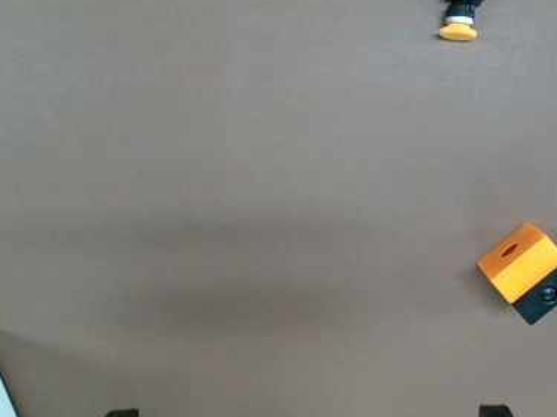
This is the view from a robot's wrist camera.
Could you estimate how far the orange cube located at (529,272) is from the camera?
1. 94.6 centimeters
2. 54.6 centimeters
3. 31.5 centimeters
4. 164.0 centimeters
2. 54.6 centimeters
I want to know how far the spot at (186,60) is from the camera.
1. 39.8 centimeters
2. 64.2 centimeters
2. 64.2 centimeters
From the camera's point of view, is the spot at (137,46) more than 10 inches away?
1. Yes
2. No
1. Yes
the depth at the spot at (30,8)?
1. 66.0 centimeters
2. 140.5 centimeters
1. 66.0 centimeters
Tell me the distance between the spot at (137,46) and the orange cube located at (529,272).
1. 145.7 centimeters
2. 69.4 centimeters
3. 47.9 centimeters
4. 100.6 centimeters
3. 47.9 centimeters
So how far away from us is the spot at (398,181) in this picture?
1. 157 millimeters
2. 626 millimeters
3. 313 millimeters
2. 626 millimeters
